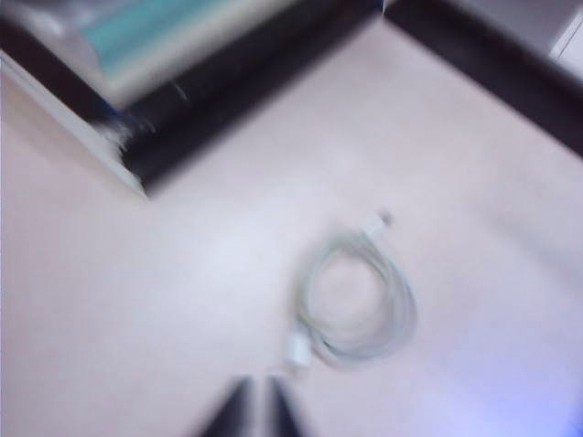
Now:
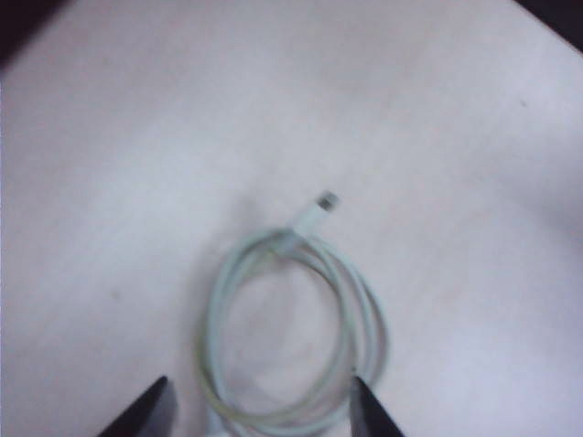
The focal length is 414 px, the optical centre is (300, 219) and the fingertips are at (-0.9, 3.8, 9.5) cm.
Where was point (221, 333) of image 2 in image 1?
[315, 286]
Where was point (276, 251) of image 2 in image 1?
[354, 245]
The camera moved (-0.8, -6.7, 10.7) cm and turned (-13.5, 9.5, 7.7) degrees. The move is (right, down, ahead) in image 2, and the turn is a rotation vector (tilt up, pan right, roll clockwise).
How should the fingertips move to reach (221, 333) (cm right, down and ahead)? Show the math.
Same point in image 1: (315, 286)
Lens distortion: small
Corrected for the turn = (315, 286) rotated by (13.5, -9.5, -7.7) degrees = (248, 190)
Shift in y = 190 - 333 = -143 px
Pixels from centre = 190 - 219 = -29 px
Depth = (focal length · move down - pixels from centre · move ahead) / shift = (414 · (-6.7) - (-29) · 10.7) / (-143) = (-2773.8 - (-310.3)) / (-143) = -2463.5 / (-143) = 17.2 cm
Right of the camera = (x - centre x) · depth / focal length = (221 - 300) · 17.2 / 414 = -3.3 cm
Down from the camera = (y - centre y) · depth / focal length = (333 - 219) · 17.2 / 414 = 4.7 cm
From the fingertips = (right, down, depth) - fingertips = (-3.3, 4.7, 17.2) - (-0.9, 3.8, 9.5) = (-2.4, 0.9, 7.7) cm
Between the fingers? no
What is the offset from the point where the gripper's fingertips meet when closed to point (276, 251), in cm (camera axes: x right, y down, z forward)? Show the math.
Same point in image 1: (354, 245)
Lens distortion: small
Corrected for the turn = (354, 245) rotated by (13.5, -9.5, -7.7) degrees = (282, 144)
Shift in y = 144 - 251 = -107 px
Pixels from centre = 144 - 219 = -75 px
Depth = (focal length · move down - pixels from centre · move ahead) / shift = (414 · (-6.7) - (-75) · 10.7) / (-107) = (-2773.8 - (-802.5)) / (-107) = -1971.3 / (-107) = 18.4 cm
Right of the camera = (x - centre x) · depth / focal length = (276 - 300) · 18.4 / 414 = -1.1 cm
Down from the camera = (y - centre y) · depth / focal length = (251 - 219) · 18.4 / 414 = 1.4 cm
From the fingertips = (right, down, depth) - fingertips = (-1.1, 1.4, 18.4) - (-0.9, 3.8, 9.5) = (-0.2, -2.4, 8.9) cm
Between the fingers? no
